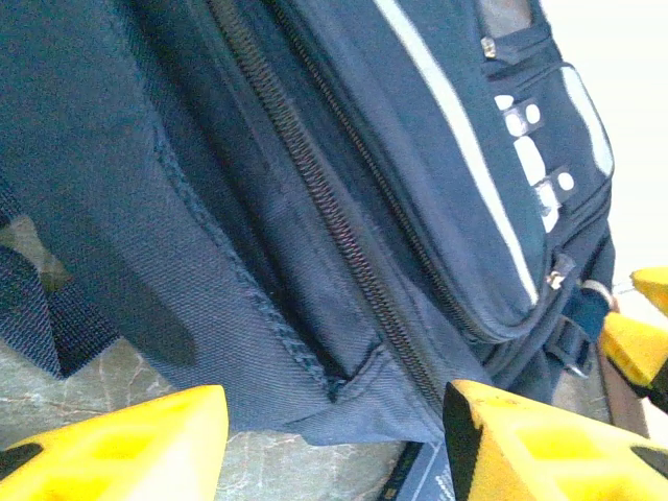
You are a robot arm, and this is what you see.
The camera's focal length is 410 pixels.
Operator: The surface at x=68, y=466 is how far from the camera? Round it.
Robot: Approx. 0.06 m
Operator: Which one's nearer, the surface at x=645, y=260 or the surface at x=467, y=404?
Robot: The surface at x=467, y=404
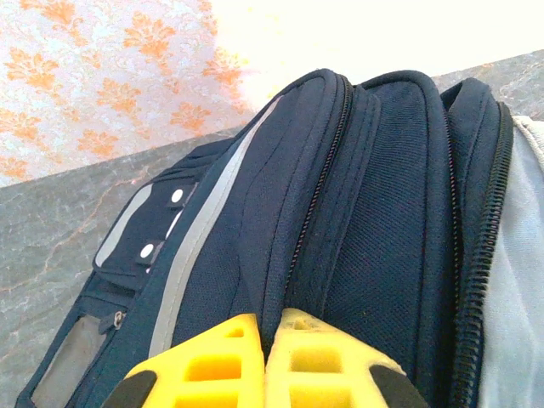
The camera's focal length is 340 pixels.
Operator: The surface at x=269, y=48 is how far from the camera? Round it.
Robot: Approx. 0.41 m
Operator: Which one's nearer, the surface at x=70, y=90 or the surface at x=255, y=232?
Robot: The surface at x=255, y=232
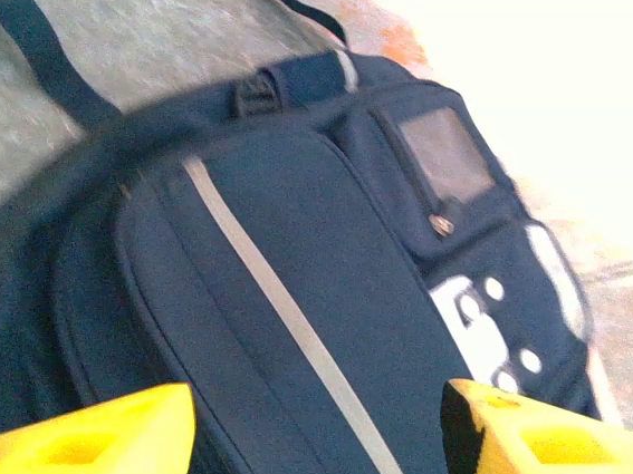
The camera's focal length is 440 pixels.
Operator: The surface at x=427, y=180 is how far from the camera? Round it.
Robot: Approx. 0.33 m
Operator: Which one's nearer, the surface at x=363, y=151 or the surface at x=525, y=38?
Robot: The surface at x=363, y=151
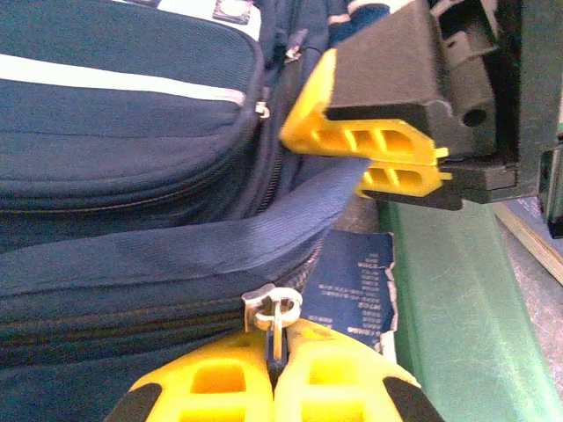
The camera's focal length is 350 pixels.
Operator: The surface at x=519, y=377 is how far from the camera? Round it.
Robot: Approx. 0.16 m
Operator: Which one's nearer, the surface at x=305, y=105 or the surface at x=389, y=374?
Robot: The surface at x=389, y=374
